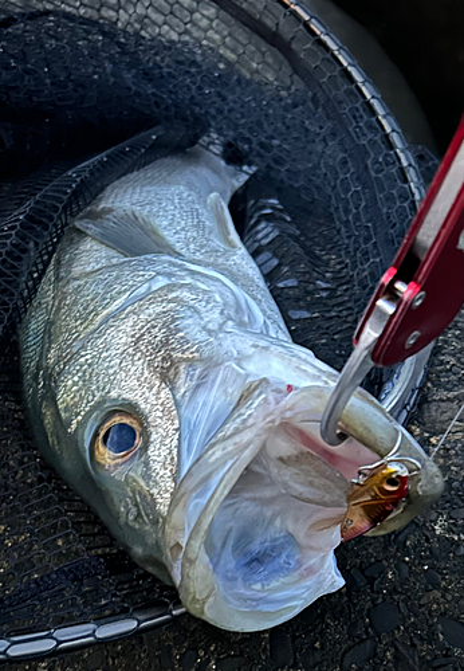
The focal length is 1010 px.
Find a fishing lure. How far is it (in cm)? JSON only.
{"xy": [377, 493], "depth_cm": 37.3}
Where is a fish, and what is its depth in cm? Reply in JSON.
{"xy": [196, 399], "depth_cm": 44.5}
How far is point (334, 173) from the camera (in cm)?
63.0
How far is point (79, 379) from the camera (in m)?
0.493
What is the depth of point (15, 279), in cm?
55.8
